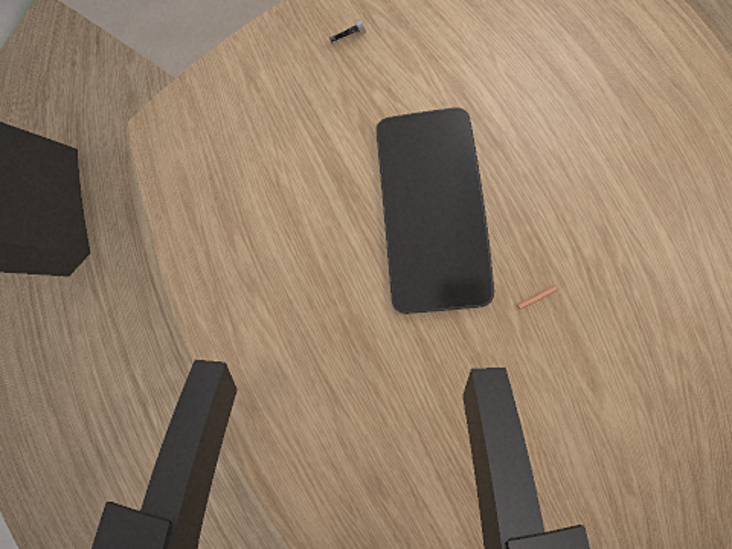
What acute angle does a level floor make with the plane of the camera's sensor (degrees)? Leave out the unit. 15
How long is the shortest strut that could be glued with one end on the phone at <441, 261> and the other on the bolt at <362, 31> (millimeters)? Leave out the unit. 97
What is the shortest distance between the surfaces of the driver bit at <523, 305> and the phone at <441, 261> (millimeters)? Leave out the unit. 19
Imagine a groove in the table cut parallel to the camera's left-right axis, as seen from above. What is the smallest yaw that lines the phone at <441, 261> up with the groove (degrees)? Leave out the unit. 85
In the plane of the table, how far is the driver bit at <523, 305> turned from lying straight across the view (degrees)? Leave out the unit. 25
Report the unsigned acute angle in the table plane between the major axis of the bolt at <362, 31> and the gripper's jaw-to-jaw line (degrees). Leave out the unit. 22
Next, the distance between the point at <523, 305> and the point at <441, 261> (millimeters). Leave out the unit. 68
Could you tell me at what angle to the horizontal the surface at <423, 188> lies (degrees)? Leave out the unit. 0
